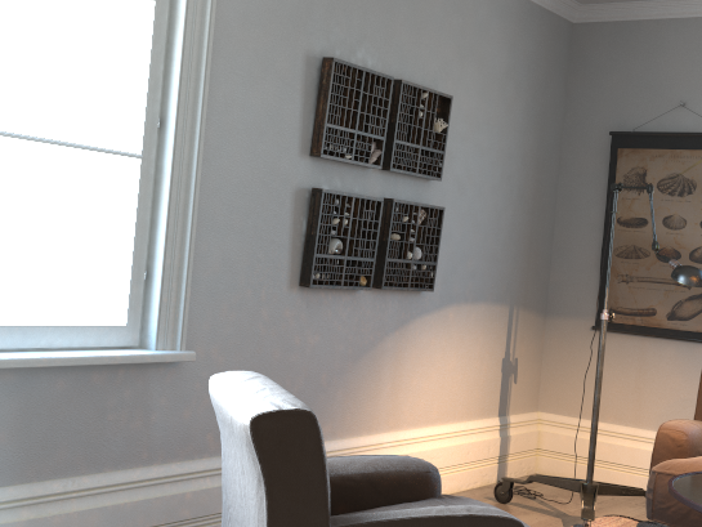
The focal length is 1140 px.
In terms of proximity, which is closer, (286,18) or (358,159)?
(286,18)

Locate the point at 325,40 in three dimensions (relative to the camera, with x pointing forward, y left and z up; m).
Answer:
(4.77, 0.11, 0.93)

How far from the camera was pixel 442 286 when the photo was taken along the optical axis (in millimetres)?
5743

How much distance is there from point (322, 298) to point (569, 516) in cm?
177

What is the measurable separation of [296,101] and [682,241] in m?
2.68

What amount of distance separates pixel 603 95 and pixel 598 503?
231 centimetres

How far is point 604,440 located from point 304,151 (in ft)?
9.30

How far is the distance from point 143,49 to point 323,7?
0.92 m

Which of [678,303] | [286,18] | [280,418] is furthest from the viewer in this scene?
[678,303]

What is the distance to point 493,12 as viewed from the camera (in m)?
5.96

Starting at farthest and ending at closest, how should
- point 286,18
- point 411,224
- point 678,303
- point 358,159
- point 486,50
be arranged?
point 678,303 → point 486,50 → point 411,224 → point 358,159 → point 286,18

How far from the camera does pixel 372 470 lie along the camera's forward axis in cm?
355

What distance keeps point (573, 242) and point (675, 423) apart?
1.68 meters

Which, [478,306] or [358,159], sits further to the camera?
[478,306]

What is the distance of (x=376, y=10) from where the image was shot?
16.6 feet

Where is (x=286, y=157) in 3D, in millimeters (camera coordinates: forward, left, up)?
(4618, 262, 428)

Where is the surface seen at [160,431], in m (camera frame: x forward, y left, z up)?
(4.14, 0.69, -0.61)

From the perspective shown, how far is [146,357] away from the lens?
3.95 meters

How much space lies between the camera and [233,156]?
4349mm

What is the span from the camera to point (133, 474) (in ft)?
13.2

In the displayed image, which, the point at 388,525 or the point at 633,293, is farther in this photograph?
the point at 633,293

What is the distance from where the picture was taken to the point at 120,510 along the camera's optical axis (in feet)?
12.9

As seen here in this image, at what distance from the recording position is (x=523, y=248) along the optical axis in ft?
21.2
